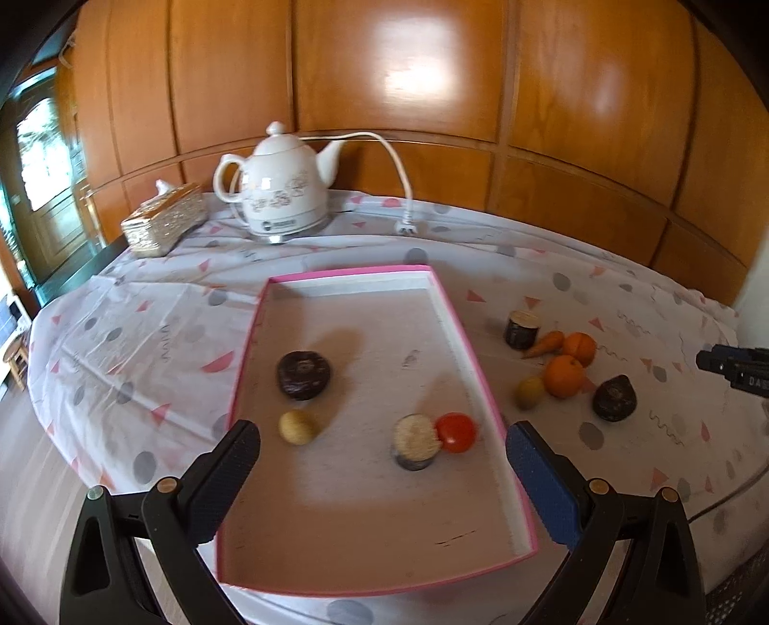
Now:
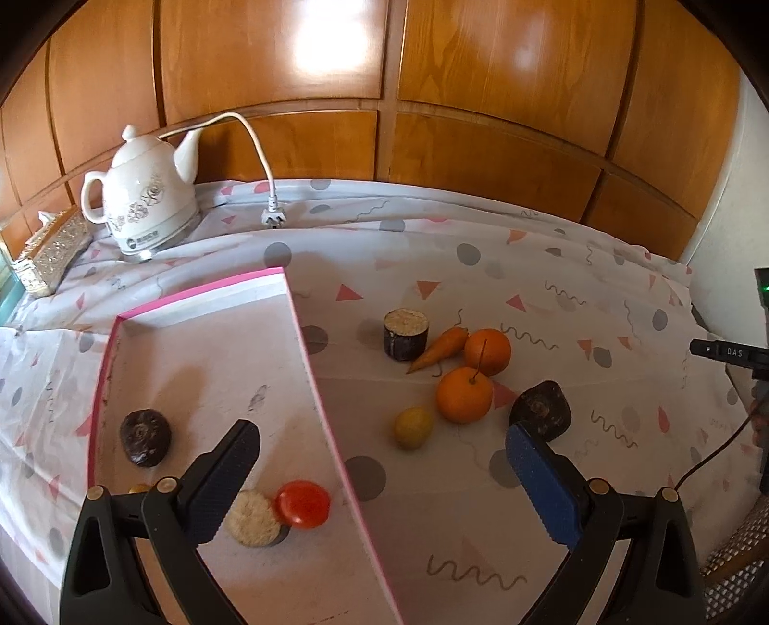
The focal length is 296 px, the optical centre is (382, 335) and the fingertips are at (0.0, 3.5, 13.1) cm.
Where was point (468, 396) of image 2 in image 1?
[569, 376]
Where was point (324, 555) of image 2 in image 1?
[462, 479]
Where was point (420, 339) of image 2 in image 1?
[534, 333]
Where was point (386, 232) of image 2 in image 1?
[502, 255]
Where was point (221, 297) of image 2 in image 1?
[372, 281]
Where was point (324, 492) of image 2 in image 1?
[474, 424]
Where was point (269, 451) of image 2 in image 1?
[421, 397]
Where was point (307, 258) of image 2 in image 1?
[439, 265]
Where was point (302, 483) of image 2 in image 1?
[459, 414]
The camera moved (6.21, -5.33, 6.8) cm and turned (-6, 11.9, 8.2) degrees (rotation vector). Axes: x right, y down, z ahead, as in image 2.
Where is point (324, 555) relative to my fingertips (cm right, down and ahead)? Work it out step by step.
Match in image 1: (462, 479)
Lens distortion: too large to triangulate
Estimated depth ≈ 13.6 cm
Right of the camera ≈ -3.4 cm
Down from the camera ≈ 12.9 cm
From the fingertips = (right, down, depth) − fingertips = (-3.4, 12.9, 13.6) − (0.0, 3.5, 13.1) = (-3.4, 9.4, 0.5) cm
Is that point where the fingertips would close? no
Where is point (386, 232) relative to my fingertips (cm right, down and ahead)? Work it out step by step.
Match in image 1: (502, 255)
Lens distortion: too large to triangulate
Estimated depth ≈ 32.6 cm
Right of the camera ≈ 0.5 cm
Down from the camera ≈ -11.7 cm
From the fingertips = (right, down, depth) − fingertips = (0.5, -11.7, 32.6) − (0.0, 3.5, 13.1) = (0.5, -15.2, 19.5) cm
Is that point where the fingertips would close? no
